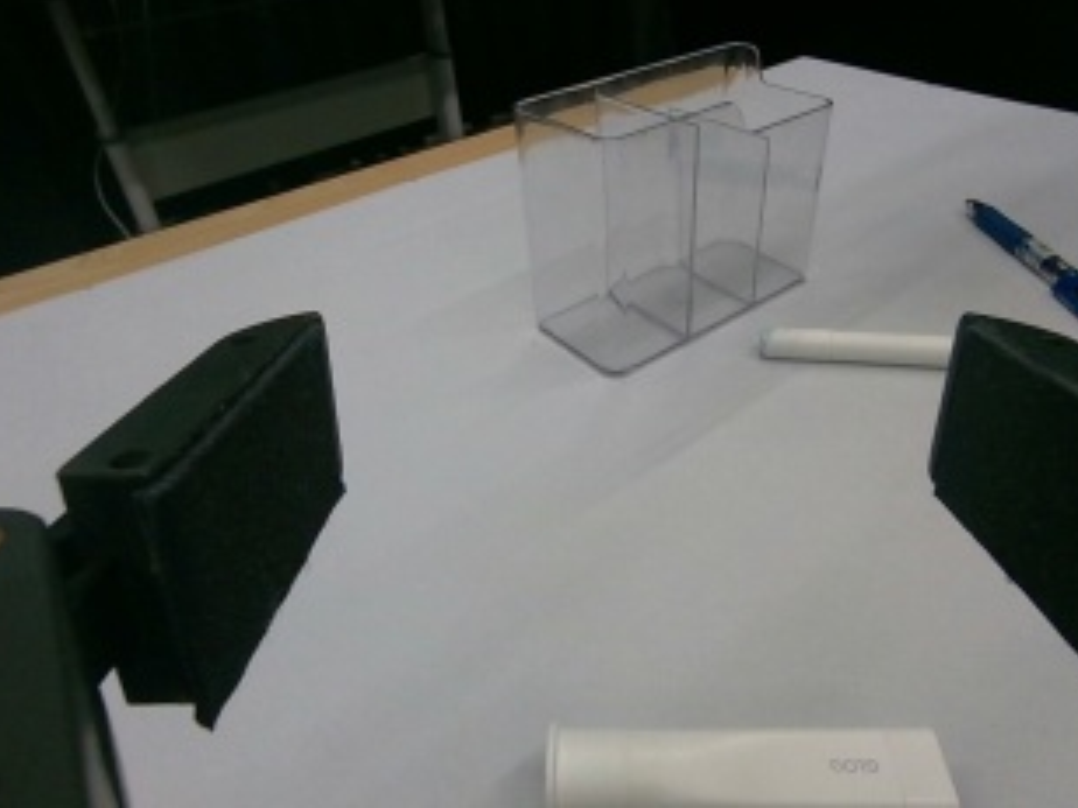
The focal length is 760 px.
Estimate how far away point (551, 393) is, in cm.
31.5
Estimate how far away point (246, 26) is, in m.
1.793
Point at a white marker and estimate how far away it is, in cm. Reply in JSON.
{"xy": [789, 344], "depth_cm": 31.7}
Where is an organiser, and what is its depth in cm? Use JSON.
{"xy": [670, 152], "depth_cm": 27.5}
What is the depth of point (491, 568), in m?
0.244
